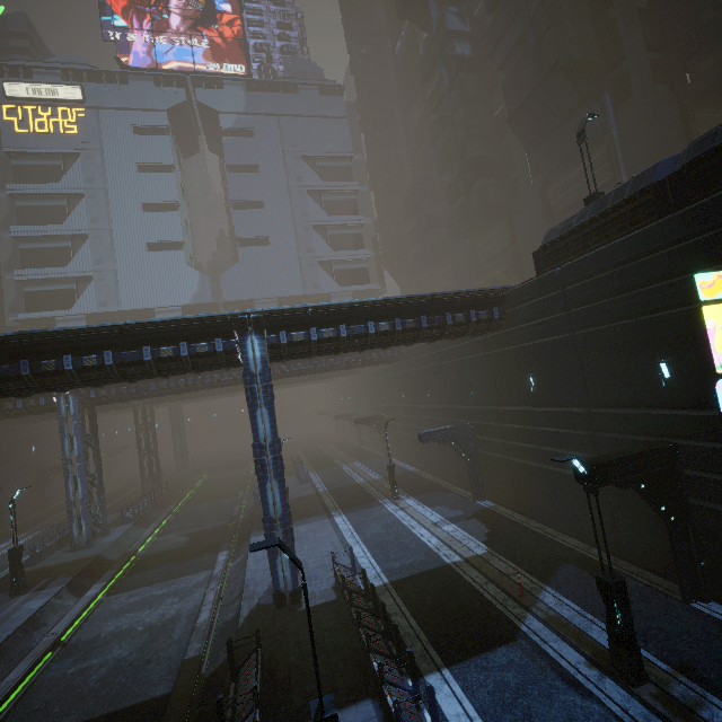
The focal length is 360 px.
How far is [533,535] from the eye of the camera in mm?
17281

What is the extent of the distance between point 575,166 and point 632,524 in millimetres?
28657

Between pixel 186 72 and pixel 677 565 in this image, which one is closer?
pixel 677 565

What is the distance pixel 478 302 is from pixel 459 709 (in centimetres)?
1509

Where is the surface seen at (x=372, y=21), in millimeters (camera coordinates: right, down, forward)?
(2139, -61215, 65188)

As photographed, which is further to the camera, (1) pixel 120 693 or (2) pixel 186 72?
(2) pixel 186 72

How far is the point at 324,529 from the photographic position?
2223cm

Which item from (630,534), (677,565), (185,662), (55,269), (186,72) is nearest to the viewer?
(677,565)

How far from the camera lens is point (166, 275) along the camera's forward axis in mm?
52375

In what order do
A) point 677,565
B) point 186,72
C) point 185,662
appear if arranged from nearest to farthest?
point 677,565 → point 185,662 → point 186,72

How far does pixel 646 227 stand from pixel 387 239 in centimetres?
5626

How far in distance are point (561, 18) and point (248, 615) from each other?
42.1m

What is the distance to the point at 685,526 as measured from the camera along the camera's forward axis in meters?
11.4

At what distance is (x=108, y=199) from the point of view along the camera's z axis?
2032 inches

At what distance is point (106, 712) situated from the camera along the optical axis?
1207 centimetres

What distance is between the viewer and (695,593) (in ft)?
37.1

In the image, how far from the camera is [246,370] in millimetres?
15141

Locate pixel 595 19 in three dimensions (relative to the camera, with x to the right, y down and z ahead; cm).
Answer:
(1783, -2600, 2750)

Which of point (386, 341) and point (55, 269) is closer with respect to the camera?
point (386, 341)

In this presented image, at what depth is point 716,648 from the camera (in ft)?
31.3

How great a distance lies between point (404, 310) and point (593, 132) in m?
24.7

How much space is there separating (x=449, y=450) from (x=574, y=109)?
27958 mm

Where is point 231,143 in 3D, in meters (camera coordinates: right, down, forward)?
(-20.32, -34.16, 56.78)
